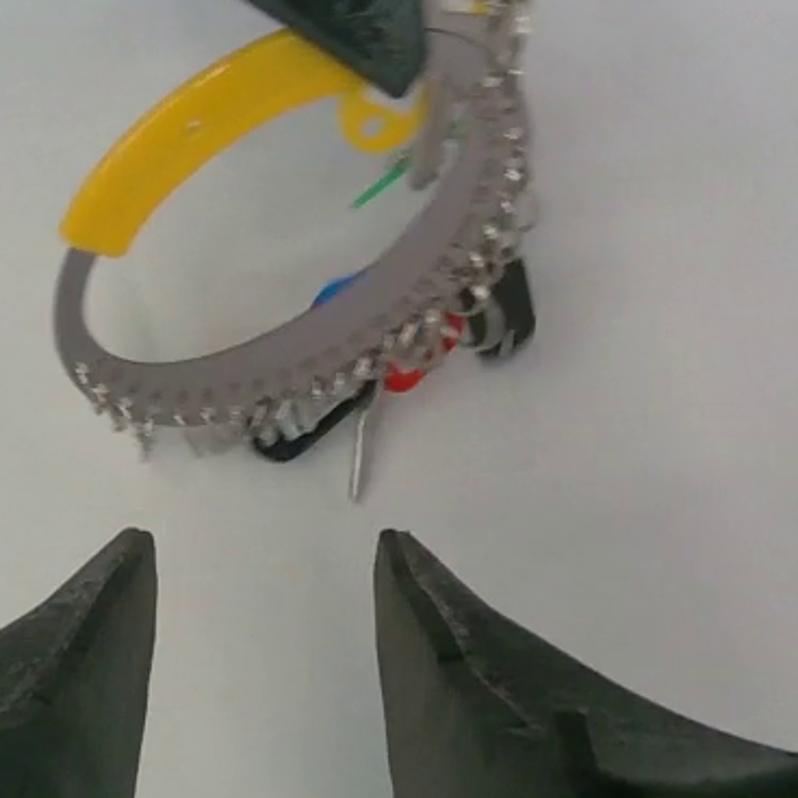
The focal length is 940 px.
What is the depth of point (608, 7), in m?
0.39
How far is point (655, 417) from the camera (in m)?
0.34
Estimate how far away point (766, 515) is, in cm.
34.8
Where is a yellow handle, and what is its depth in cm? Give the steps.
Position in the image: (276, 74)
Edges: (79, 189), (362, 80)
Size in the image = √((362 - 79)² + (189 - 80)²) = 303 px
Actual size ≈ 6.8 cm
Distance = focal length × actual size / size in the image = 940 × 6.8 / 303 = 21.1 cm
